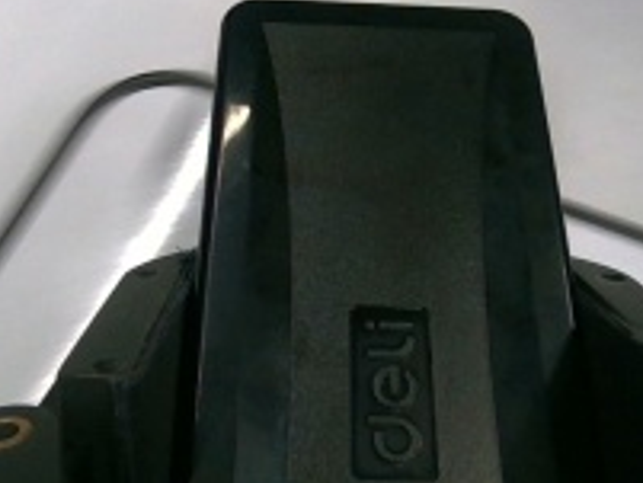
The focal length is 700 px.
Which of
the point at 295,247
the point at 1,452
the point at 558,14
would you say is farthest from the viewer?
the point at 558,14

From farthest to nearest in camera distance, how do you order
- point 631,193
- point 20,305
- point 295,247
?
point 631,193 > point 20,305 > point 295,247

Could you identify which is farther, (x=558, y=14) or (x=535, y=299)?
(x=558, y=14)

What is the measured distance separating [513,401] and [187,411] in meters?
0.036

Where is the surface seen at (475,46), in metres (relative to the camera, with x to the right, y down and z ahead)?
(0.021, -0.027, 0.096)

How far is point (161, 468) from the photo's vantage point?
0.071 m

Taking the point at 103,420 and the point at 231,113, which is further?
the point at 231,113

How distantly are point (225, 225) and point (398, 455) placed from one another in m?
0.033

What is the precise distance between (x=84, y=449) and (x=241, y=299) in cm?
2.4

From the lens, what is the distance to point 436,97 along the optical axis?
93 mm

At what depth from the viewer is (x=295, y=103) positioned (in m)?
0.091

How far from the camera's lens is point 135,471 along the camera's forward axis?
65 mm

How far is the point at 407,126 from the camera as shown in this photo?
0.091m

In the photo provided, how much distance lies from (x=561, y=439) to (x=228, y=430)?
0.037 meters

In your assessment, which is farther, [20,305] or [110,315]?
[20,305]

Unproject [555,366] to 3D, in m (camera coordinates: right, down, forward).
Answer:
(0.027, 0.014, 0.080)

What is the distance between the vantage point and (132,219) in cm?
12.7

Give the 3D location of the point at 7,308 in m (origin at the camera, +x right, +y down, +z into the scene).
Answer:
(-0.054, 0.012, 0.118)

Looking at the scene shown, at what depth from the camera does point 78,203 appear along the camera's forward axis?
127 mm

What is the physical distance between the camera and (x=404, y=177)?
8.8cm

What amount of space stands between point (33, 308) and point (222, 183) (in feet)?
0.173

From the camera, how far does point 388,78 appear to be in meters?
0.093

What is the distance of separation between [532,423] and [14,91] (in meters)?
0.119
